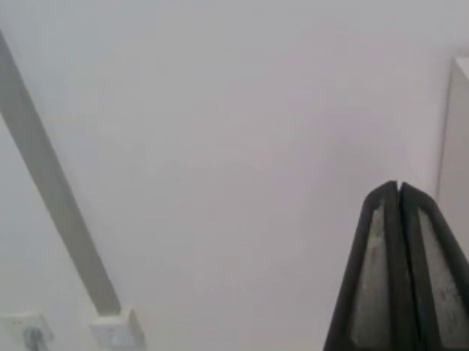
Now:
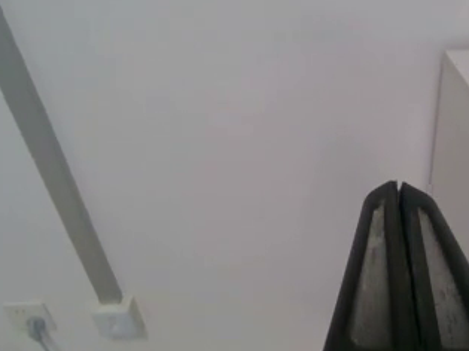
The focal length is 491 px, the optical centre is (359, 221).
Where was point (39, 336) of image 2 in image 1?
[36, 347]
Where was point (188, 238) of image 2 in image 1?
[188, 249]
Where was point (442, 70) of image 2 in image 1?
[452, 78]
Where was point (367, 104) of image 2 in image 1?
[372, 113]
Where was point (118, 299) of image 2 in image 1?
[116, 310]
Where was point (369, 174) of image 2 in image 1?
[375, 184]
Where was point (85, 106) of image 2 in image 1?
[81, 114]
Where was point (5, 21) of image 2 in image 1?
out of view
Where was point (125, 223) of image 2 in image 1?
[124, 234]
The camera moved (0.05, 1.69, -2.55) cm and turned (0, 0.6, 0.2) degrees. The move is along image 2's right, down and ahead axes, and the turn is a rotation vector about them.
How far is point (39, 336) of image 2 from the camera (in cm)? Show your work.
Match in image 1: (36, 347)
Lens distortion: small
Corrected for the turn = (36, 347) rotated by (0, -0.6, -0.2) degrees = (29, 349)
Shift in y = 349 − 336 = 13 px
Pixels from centre = 349 − 221 = 128 px
Depth = (focal length × move down − pixels from centre × move ahead) ÷ shift = (491 × 1.69 − 128 × (-2.55)) ÷ 13 = (829.79 − (-326.4)) ÷ 13 = 1156.19 ÷ 13 = 88.9 cm
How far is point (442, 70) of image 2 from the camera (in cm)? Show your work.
Match in image 1: (452, 78)
Lens distortion: small
Corrected for the turn = (452, 78) rotated by (0, -0.6, -0.2) degrees = (446, 78)
Shift in y = 78 − 70 = 8 px, too small to triangulate
Depth ≈ 65.8 cm
